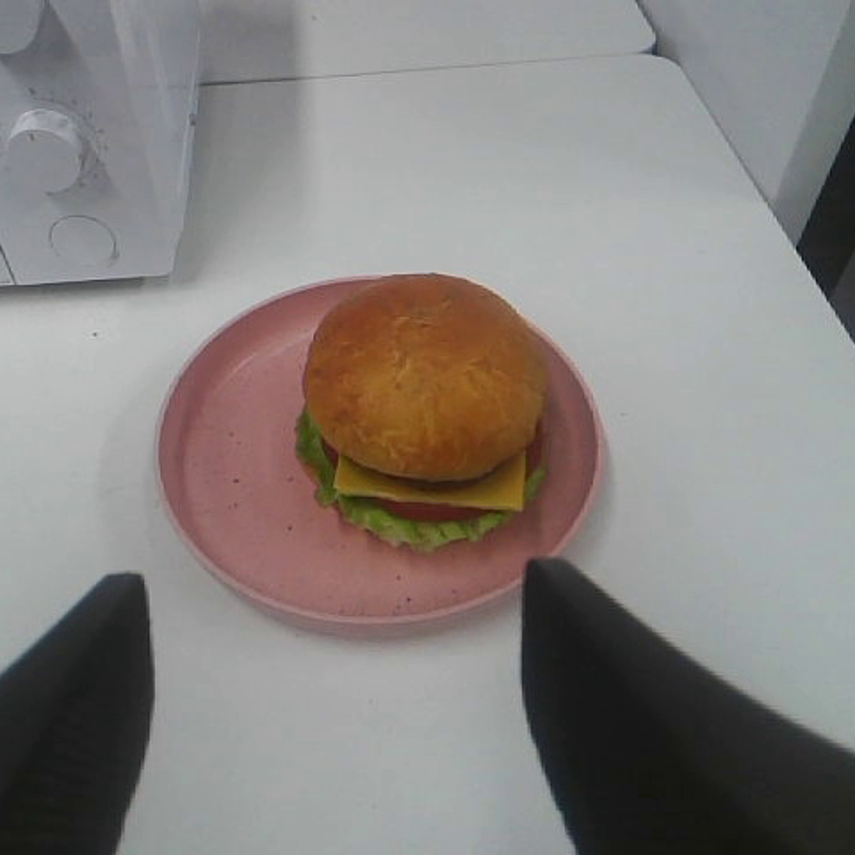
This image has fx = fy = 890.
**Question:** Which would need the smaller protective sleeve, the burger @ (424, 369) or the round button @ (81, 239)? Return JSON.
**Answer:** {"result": "the round button"}

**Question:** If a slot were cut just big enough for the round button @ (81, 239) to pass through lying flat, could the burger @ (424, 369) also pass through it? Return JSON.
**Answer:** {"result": "no"}

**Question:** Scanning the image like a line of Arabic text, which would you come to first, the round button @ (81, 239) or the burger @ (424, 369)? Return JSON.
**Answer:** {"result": "the burger"}

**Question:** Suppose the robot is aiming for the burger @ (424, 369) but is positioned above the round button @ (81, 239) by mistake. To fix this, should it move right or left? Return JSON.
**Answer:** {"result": "right"}

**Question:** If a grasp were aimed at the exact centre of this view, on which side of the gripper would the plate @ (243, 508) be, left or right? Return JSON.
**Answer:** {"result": "left"}

